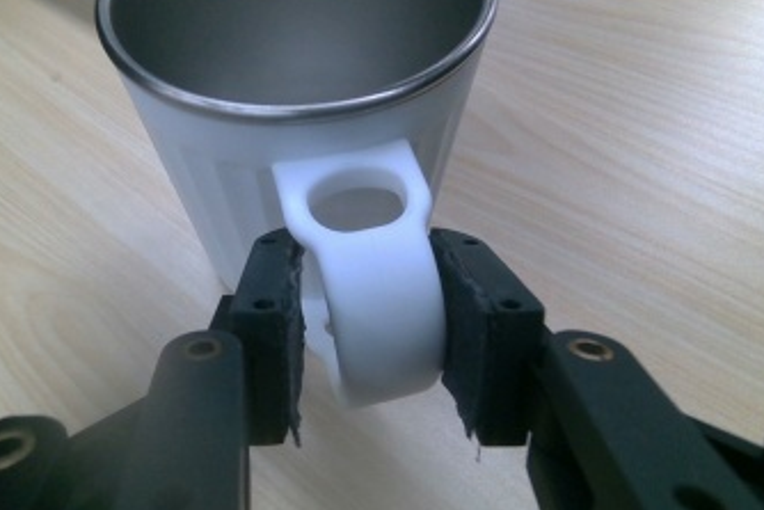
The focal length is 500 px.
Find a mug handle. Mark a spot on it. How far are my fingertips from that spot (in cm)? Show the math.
Where the fingertips would meet: pixel (361, 268), depth ≈ 11.2 cm
Mug handle: pixel (380, 355), depth ≈ 8.7 cm
Ahead = object depth - fingertip depth = 8.7 - 11.2 = -2.5 cm
Right of the fingertips ≈ 0.1 cm
Down from the fingertips ≈ 1.4 cm
Distance = √(ahead² + right² + down²) = √((-2.5)² + 0.1² + 1.4²) = 2.9 cm
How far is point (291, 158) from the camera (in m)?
0.10
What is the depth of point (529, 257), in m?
0.18
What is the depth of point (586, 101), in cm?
22.8
